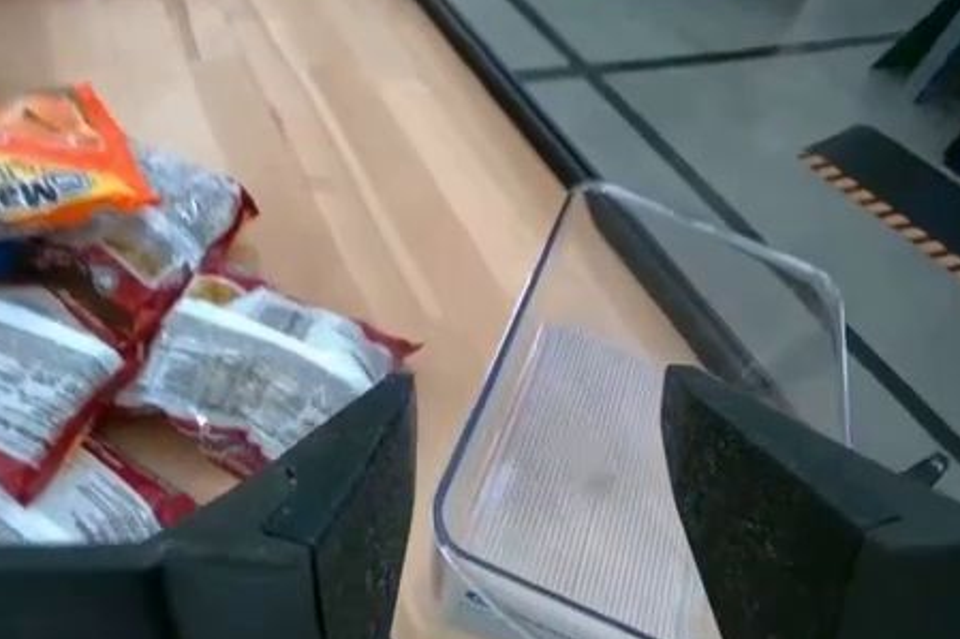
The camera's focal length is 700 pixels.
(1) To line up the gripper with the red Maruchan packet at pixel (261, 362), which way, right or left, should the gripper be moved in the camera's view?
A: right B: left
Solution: B
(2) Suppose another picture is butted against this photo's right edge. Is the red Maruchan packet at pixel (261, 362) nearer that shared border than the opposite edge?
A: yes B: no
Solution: B
